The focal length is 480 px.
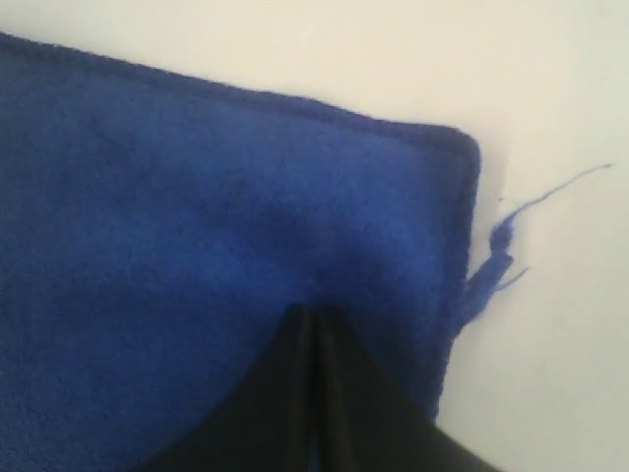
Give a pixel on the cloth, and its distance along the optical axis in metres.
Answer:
(198, 197), 0.125 metres

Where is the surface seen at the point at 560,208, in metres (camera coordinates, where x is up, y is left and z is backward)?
(0.002, -0.062, -0.122)

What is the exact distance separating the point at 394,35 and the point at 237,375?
0.098 meters

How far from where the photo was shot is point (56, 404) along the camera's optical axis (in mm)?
118

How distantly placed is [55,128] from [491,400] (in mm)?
130

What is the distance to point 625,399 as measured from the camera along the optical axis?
0.376ft

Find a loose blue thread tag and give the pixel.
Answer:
[496,256]

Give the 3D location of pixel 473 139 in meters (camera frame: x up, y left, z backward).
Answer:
(0.020, -0.041, -0.125)

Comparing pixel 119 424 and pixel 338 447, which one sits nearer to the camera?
pixel 338 447

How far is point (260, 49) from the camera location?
13.6cm

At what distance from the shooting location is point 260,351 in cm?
12.0

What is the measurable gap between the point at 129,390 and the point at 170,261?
0.033 meters

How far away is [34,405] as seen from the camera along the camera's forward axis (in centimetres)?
11.8

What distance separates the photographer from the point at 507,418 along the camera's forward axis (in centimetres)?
11.6

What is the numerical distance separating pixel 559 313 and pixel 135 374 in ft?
0.343

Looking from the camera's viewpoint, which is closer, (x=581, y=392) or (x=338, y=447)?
(x=338, y=447)

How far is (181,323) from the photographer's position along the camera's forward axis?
0.121 meters

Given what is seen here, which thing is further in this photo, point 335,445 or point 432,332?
point 432,332

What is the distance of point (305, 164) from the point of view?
0.410ft
